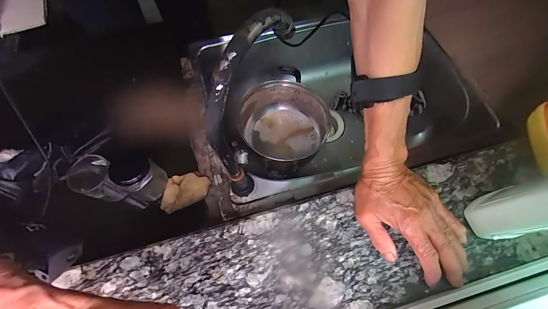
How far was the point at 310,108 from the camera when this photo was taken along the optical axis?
2.181ft

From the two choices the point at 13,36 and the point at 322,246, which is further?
the point at 13,36

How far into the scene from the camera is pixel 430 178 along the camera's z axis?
334mm

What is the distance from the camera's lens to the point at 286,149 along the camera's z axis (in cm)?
67.3

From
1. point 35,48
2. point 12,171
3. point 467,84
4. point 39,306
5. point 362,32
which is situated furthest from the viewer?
point 35,48

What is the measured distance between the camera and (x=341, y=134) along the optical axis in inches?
27.42

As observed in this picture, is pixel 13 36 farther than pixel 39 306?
Yes

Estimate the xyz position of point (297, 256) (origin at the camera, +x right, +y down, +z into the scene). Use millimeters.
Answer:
(28, 119, 301)

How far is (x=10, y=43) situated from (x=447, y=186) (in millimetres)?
969

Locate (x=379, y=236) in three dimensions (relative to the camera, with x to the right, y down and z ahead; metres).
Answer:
(0.119, 0.093, 0.290)

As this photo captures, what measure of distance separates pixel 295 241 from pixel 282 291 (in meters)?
0.055

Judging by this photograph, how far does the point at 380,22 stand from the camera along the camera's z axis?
23.4cm

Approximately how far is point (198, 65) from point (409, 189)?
49.8cm

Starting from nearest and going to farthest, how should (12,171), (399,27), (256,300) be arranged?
(399,27), (256,300), (12,171)

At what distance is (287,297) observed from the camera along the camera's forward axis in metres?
0.283

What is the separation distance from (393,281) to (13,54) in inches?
36.07

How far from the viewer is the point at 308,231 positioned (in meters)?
0.313

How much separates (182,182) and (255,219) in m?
0.206

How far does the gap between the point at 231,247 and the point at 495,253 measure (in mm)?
306

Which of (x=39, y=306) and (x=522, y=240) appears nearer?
(x=39, y=306)

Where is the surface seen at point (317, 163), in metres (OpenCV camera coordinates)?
(0.110, 0.024, 0.646)

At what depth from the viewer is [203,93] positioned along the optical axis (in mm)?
557

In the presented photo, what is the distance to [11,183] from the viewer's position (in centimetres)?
44.5
